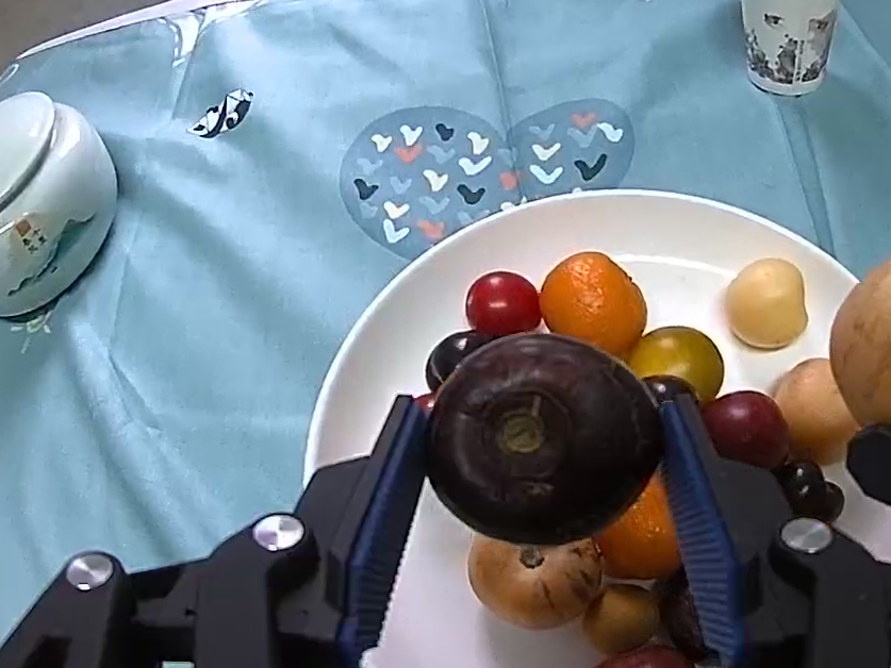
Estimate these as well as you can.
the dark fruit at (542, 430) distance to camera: 4.3 inches
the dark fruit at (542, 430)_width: 1.6 inches
